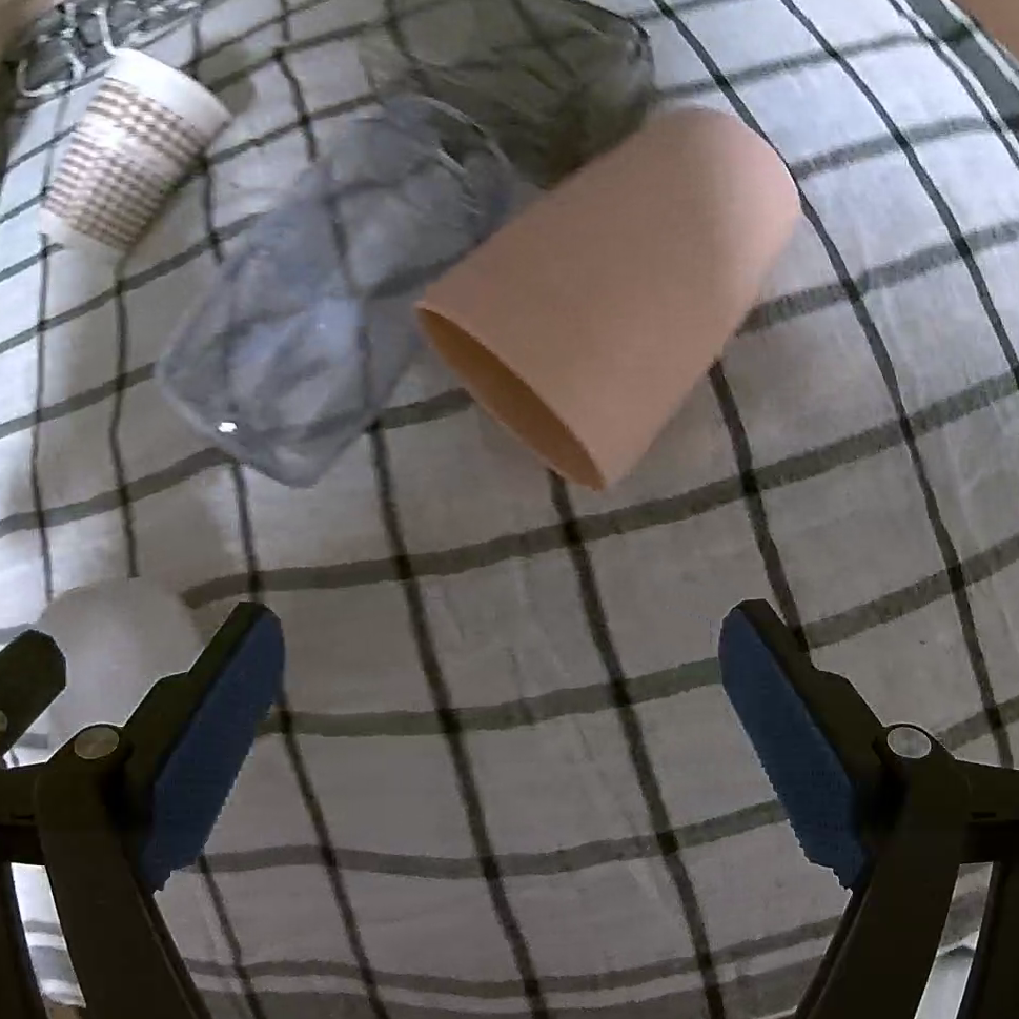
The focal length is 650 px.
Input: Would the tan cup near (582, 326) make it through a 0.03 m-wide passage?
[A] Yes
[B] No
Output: [B]
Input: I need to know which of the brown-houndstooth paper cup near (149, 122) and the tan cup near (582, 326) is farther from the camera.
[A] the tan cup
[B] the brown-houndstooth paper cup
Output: [B]
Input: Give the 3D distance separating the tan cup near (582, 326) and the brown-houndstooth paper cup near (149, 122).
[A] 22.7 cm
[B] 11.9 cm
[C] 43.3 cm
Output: [A]
